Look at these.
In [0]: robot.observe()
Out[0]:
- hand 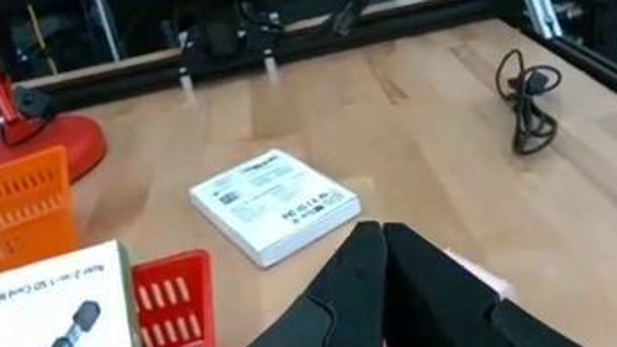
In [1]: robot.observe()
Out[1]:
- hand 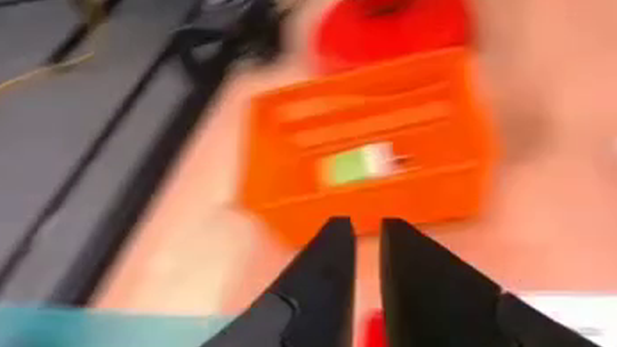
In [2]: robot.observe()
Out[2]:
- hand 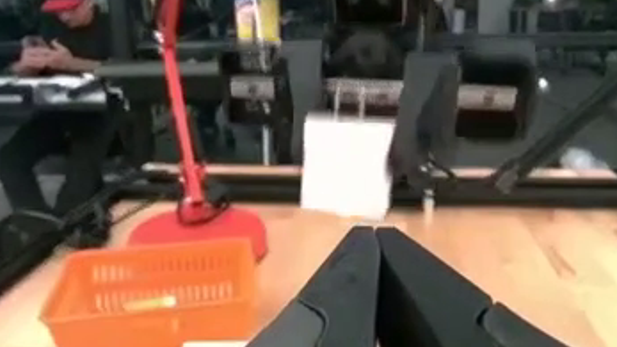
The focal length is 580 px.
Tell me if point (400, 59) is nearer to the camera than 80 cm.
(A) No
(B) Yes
B

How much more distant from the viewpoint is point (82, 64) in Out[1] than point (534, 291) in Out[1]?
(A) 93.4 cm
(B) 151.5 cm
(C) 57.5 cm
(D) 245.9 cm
D

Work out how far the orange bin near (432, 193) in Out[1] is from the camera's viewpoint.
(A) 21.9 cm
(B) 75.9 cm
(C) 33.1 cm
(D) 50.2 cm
C

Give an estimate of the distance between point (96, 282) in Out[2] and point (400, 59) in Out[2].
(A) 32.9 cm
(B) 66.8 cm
A

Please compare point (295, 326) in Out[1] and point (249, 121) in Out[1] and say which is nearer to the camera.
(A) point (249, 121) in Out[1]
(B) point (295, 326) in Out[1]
B

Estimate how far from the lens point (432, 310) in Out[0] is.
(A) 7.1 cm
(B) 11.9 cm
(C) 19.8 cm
A

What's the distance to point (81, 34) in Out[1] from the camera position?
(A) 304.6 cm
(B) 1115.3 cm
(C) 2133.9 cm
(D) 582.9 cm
A

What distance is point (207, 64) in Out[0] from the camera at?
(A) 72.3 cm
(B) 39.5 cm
A

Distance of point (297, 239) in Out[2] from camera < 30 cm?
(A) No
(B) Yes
A

